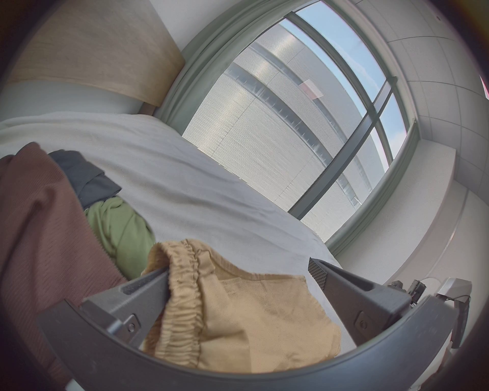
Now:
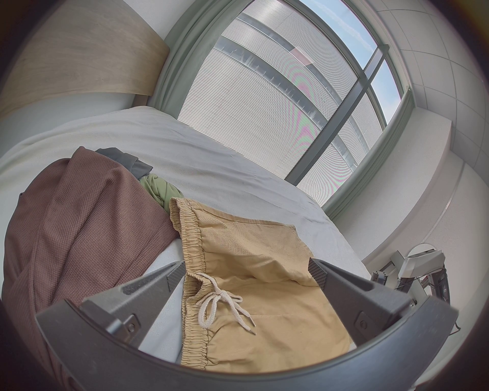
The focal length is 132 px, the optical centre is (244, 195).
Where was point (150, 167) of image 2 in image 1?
[118, 188]
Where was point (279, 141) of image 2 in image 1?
[285, 173]
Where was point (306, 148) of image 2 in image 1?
[311, 182]
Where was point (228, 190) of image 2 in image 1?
[225, 229]
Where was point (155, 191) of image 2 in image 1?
[106, 231]
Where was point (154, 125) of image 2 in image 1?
[153, 137]
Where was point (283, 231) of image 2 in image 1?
[292, 287]
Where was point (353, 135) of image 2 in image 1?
[356, 172]
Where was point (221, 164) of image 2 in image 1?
[221, 193]
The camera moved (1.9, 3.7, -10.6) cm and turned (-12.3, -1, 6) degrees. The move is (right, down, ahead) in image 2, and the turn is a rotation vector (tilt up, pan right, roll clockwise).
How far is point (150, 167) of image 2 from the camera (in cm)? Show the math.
Same point in image 1: (118, 188)
Lens distortion: too large to triangulate
Depth ≈ 26.2 cm
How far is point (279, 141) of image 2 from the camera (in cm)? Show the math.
Same point in image 1: (285, 173)
Lens distortion: small
Corrected for the turn = (285, 173) rotated by (12.3, 1, -6) degrees = (286, 137)
Shift in x = 286 - 279 = 7 px, too small to triangulate
Depth ≈ 126.2 cm
